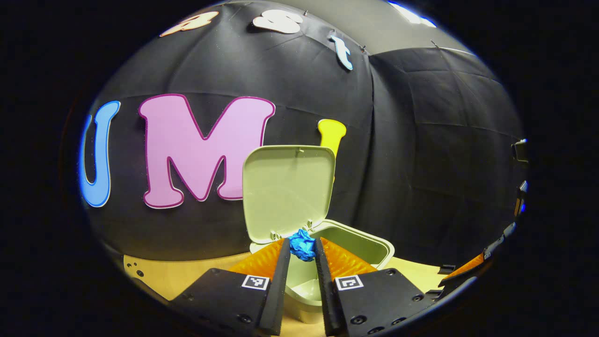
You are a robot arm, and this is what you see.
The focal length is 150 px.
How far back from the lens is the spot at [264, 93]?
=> 32.8cm
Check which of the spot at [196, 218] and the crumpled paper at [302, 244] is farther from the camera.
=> the spot at [196, 218]
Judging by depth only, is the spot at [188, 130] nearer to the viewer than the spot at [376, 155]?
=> yes
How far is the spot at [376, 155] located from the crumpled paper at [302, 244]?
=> 81.5cm
